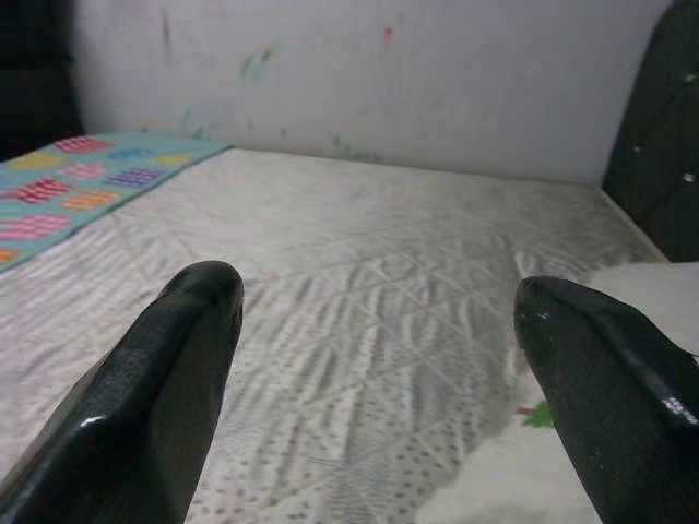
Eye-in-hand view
Give a pixel on a mattress, and its distance along the optical axis in millimeters.
Answer:
(360,285), 768 millimeters
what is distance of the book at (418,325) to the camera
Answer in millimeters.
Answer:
I can't see the book here.
I need the actual distance from pixel (267,329) to pixel (362,501), not the on-screen one. Answer in millimeters.
Answer:
Close to 291 millimeters.
So which is further, pixel (629,87) or pixel (556,247)?
Answer:
I'd go with pixel (629,87).
